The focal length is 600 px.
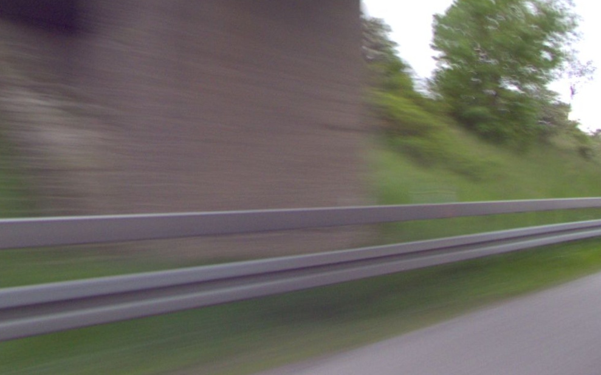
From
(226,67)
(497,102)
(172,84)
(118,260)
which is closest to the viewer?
(118,260)

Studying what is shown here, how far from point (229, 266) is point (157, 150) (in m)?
1.84

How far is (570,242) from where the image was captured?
1347 centimetres

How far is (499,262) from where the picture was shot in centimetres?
1046

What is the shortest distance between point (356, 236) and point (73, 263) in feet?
20.1

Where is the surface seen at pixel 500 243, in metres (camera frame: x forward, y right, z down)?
(9.32, 2.79, 0.77)

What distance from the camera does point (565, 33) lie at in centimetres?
3369

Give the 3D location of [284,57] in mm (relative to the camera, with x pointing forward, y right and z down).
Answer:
(9762, -288, -2000)

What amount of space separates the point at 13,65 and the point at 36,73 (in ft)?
1.68

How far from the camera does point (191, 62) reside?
325 inches

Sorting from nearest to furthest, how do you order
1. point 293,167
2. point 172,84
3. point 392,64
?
point 172,84, point 293,167, point 392,64

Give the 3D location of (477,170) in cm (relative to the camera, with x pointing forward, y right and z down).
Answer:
(2112, 565, -54)

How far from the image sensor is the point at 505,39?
27333mm

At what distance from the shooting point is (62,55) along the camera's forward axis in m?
14.5

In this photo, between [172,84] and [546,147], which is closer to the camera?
[172,84]

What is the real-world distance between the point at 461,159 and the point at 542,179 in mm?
5036

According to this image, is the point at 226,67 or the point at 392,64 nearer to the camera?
the point at 226,67

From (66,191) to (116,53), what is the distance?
7.51 feet

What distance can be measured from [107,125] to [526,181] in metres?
18.5

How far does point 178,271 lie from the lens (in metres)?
7.53

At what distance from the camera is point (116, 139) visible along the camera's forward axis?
8005 millimetres

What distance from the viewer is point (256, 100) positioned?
9.30 m

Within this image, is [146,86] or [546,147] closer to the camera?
[146,86]
